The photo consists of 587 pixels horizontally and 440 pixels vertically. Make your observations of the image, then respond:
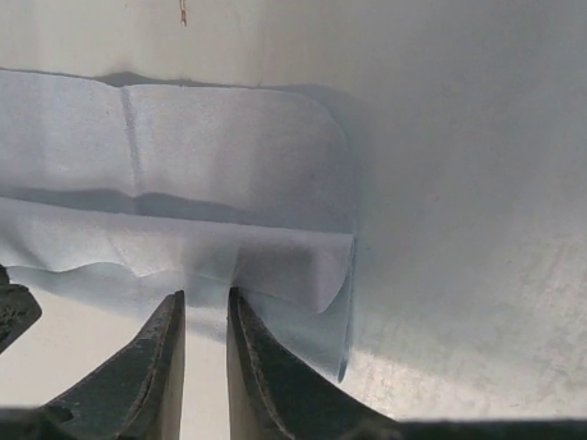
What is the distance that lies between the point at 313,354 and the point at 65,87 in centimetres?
9.6

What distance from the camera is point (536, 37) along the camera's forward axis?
99 millimetres

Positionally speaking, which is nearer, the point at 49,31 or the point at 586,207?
the point at 586,207

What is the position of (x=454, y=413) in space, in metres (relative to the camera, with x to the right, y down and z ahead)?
(0.038, 0.047, 0.139)

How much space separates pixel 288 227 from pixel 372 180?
0.93 inches

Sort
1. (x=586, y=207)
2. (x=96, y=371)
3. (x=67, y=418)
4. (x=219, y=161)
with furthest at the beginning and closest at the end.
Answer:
(x=219, y=161) > (x=586, y=207) > (x=96, y=371) > (x=67, y=418)

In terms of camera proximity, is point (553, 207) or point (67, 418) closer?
point (67, 418)

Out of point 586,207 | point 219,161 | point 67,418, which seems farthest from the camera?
point 219,161

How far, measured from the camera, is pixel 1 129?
0.510ft

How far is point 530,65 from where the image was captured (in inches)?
3.99

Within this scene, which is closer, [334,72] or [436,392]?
[334,72]

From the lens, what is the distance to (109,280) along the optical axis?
16.5 cm

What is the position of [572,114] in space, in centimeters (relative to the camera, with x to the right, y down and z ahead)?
(4.7, -1.8, 10.2)

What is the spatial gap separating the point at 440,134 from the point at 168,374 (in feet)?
0.222

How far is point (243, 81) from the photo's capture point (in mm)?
121

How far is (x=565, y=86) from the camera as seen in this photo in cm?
10.1

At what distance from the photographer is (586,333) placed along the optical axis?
0.388ft

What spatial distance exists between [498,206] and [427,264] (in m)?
0.019

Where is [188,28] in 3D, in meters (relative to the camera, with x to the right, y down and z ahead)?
(-0.023, -0.042, 0.120)

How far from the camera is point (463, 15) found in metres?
0.101

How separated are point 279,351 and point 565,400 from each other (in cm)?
6.8

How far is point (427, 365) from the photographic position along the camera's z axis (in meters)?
0.136
